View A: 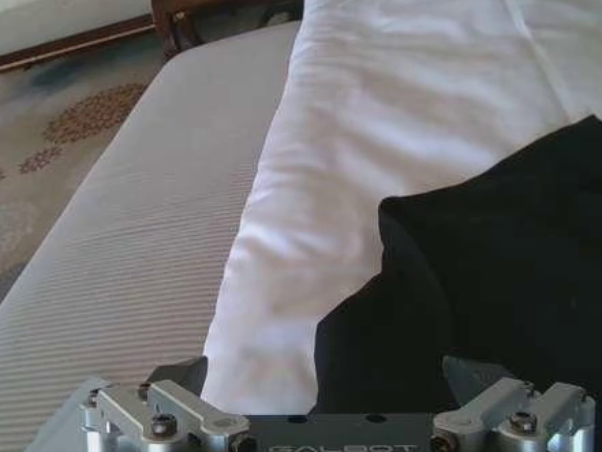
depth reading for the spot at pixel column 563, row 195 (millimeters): 373
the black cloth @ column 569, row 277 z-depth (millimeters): 311
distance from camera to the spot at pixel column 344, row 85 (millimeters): 638
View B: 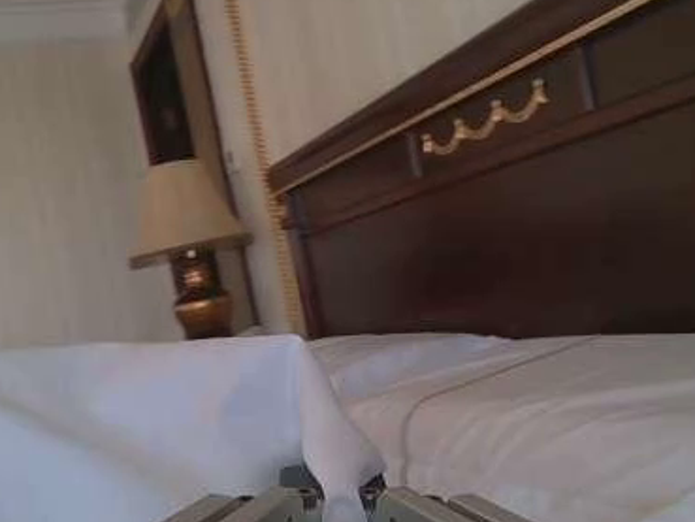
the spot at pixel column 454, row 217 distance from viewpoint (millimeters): 1474
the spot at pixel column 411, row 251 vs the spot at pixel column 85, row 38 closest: spot at pixel column 411, row 251
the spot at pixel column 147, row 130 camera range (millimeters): 3678
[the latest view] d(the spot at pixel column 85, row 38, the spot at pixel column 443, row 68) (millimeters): 2879
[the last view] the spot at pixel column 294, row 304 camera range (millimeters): 2320
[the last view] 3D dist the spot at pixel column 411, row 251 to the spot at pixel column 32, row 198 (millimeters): 2537
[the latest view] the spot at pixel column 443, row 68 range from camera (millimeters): 1389
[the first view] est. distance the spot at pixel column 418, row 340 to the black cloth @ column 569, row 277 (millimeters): 102
